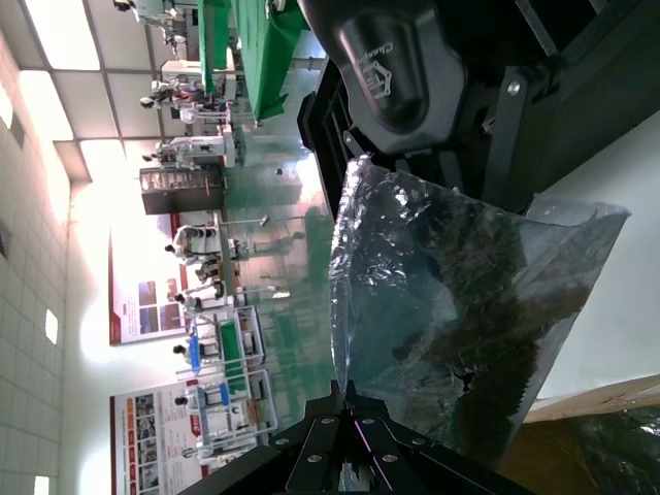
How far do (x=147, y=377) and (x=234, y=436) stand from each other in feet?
6.059

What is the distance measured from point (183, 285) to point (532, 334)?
289.76 inches

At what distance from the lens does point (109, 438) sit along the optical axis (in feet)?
20.059

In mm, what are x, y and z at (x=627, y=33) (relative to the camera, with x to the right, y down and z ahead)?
(181, -128, 242)

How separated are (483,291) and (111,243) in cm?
799.7

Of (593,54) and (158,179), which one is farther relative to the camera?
(158,179)

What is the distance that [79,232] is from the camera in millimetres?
7230

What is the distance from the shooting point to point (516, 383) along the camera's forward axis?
0.179 meters

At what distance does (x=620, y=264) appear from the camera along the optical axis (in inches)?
15.17

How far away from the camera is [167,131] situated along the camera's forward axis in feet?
24.314

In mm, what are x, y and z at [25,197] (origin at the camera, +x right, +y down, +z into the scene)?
(-4399, -700, 5829)

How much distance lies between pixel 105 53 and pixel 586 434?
7389mm

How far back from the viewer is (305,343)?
13.403ft

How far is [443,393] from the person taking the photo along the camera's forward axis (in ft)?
0.559

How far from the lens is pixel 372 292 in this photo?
0.530 ft

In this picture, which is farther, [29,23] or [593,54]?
[29,23]

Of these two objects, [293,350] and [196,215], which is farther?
[196,215]

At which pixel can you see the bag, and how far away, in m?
(443,310), 0.164 m
